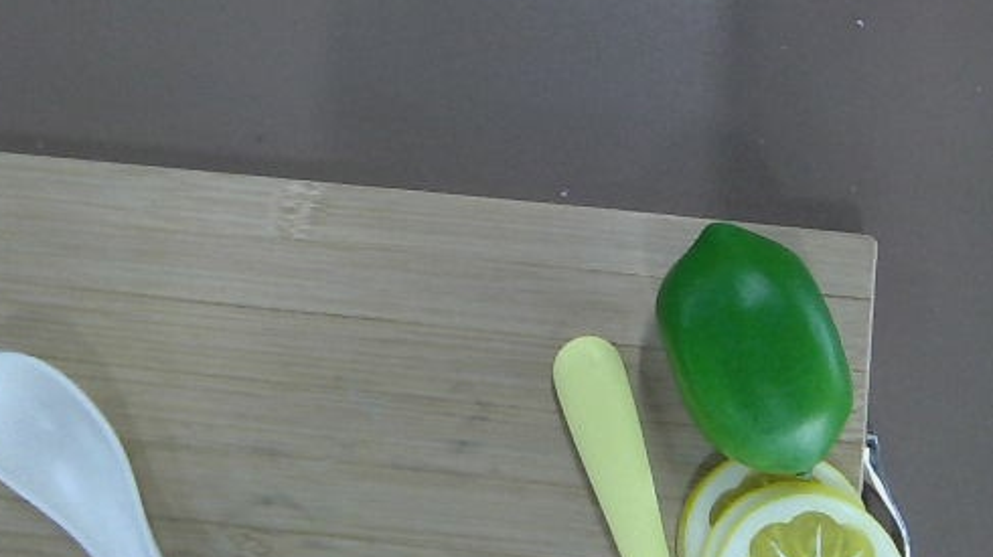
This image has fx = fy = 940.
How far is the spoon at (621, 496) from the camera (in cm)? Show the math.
True span: about 1.7 cm
Endpoints: (599, 504), (654, 487)
Span in the image = sqrt((654 - 599)^2 + (504 - 487)^2) = 58 px
Distance from the camera = focal length * true span / span in the image = 940 * 1.7 / 58 = 27.6 cm
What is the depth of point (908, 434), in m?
0.31
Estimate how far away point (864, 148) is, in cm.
31.8
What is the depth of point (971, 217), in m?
0.32
